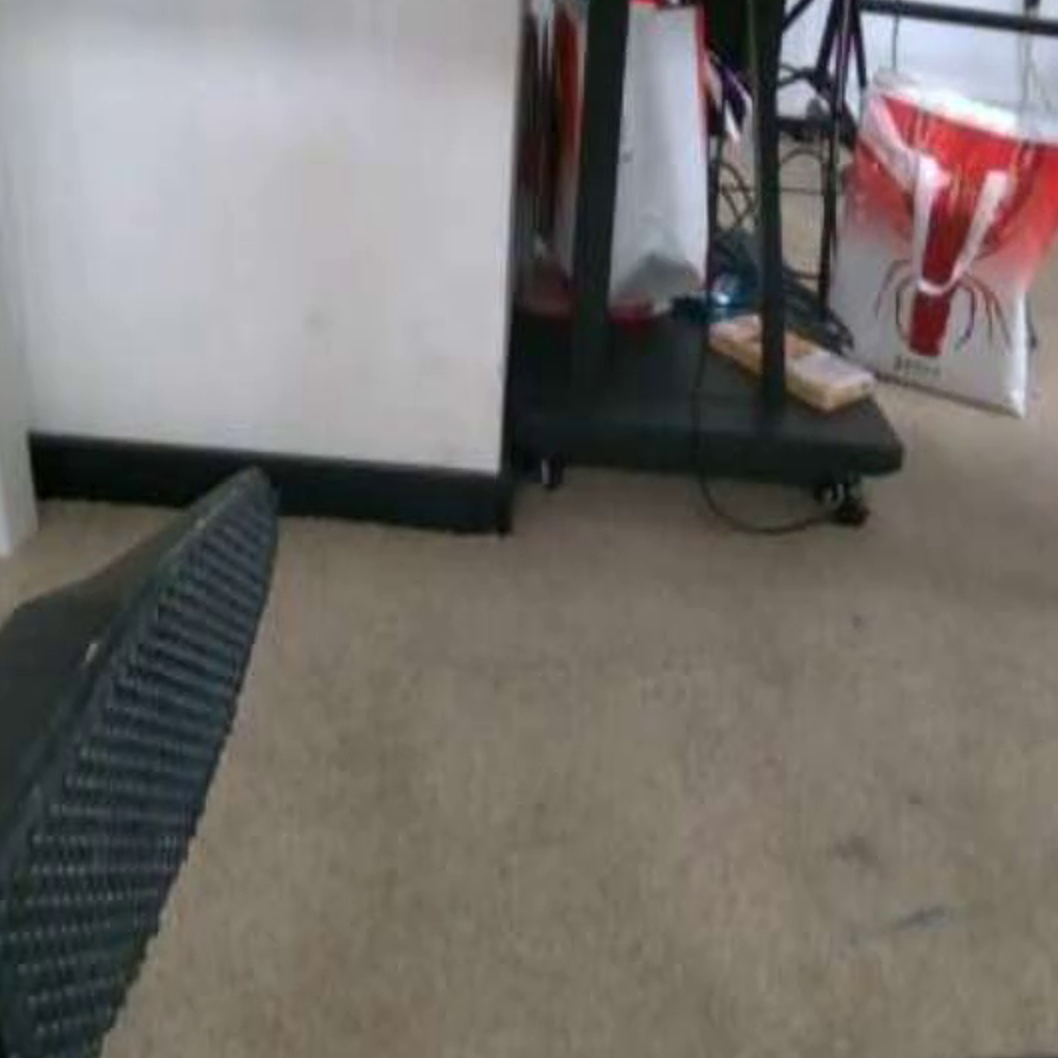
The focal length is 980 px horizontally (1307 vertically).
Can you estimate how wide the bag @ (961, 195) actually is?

25.7 centimetres

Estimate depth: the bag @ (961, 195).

127.8 centimetres

